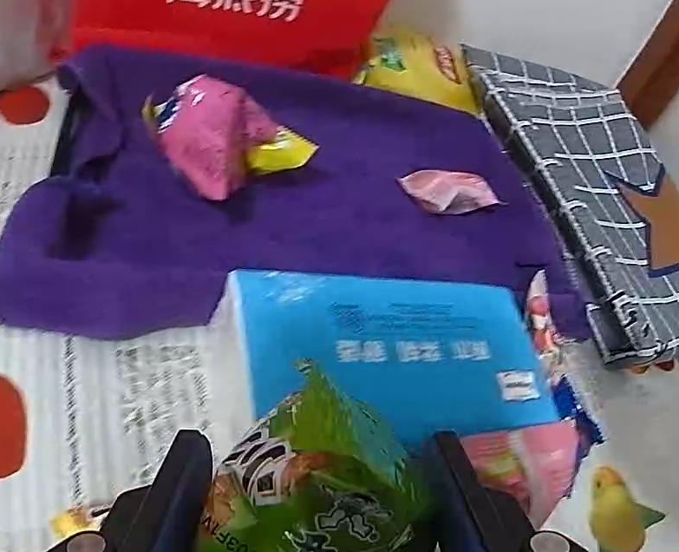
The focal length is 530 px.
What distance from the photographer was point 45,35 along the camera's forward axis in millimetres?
329

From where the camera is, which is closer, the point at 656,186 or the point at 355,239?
the point at 355,239

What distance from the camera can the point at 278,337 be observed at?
0.210 m

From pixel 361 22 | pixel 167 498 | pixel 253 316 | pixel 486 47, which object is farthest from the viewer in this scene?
pixel 486 47

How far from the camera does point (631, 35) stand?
59.8cm

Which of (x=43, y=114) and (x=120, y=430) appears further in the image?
(x=43, y=114)

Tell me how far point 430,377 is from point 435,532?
131mm

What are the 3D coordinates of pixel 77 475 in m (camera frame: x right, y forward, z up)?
(-0.112, 0.197, -0.084)

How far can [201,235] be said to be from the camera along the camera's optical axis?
301 mm

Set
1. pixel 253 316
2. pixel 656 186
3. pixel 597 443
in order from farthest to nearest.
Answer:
pixel 656 186 → pixel 597 443 → pixel 253 316

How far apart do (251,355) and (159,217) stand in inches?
5.36

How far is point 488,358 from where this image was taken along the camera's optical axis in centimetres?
24.4

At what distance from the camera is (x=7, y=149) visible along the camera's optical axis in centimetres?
29.1

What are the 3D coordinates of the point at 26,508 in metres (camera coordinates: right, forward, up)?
(-0.130, 0.179, -0.095)

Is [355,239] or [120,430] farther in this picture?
[355,239]

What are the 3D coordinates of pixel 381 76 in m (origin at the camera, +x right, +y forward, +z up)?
(0.037, 0.435, 0.171)

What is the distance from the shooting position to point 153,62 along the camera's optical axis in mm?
349

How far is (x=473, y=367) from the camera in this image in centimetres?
23.6

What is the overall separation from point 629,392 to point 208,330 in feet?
1.028

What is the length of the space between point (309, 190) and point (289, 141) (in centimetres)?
5.0

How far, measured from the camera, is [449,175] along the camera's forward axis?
1.277 feet

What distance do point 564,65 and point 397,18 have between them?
0.851 ft

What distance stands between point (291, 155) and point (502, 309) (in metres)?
0.152
